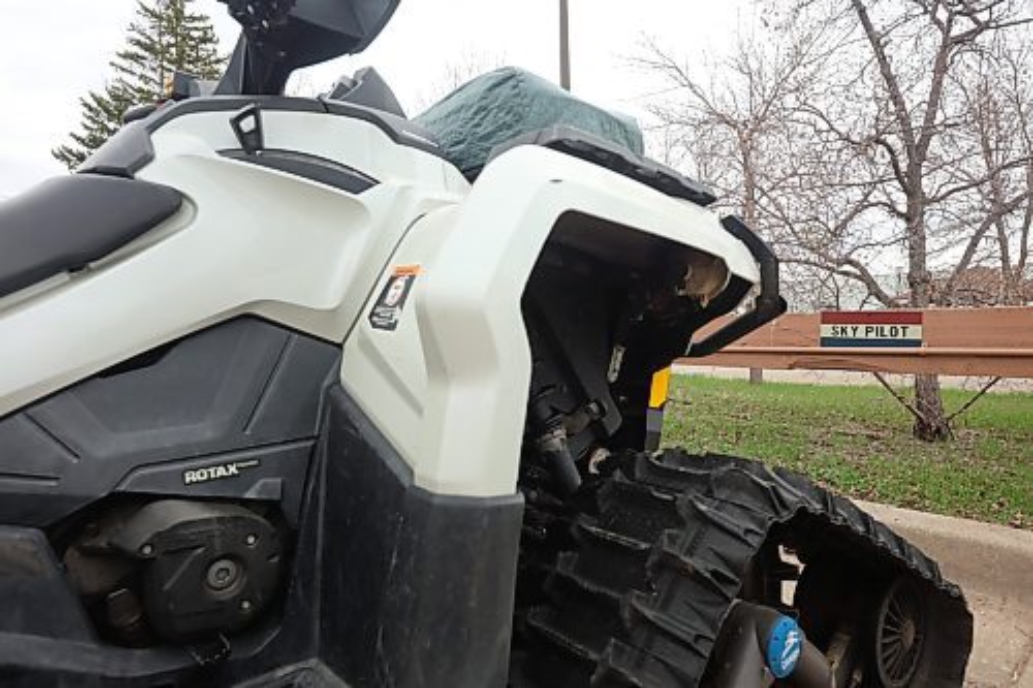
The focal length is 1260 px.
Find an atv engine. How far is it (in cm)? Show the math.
Location: (176, 571)
Edge pixels: (69, 577), (279, 563)
Span in pixels = sqrt((279 - 69)**2 + (577 - 563)**2) = 210 px
True span ~ 34.9 cm
Distance = focal length * true span / span in pixels = 1260 * 34.9 / 210 = 209.4 cm
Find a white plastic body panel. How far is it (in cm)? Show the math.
Location: (480, 313)
Edge pixels: (389, 436), (608, 172)
Span in pixels = sqrt((608 - 389)**2 + (436 - 172)**2) = 343 px
True span ~ 54.1 cm
Distance = focal length * true span / span in pixels = 1260 * 54.1 / 343 = 198.7 cm
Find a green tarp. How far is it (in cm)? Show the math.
Location: (515, 116)
Edge pixels: (416, 118), (631, 118)
Span in pixels = 631 - 416 = 215 px
True span ~ 47.7 cm
Distance = focal length * true span / span in pixels = 1260 * 47.7 / 215 = 279.5 cm
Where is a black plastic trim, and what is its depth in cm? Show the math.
Location: (302, 104)
Edge pixels: (147, 118), (432, 135)
Span in pixels = sqrt((432 - 147)**2 + (135 - 118)**2) = 286 px
True span ~ 56.2 cm
Distance = focal length * true span / span in pixels = 1260 * 56.2 / 286 = 247.6 cm
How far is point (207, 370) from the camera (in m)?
2.167
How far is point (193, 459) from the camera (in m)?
2.103
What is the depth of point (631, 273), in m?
2.526
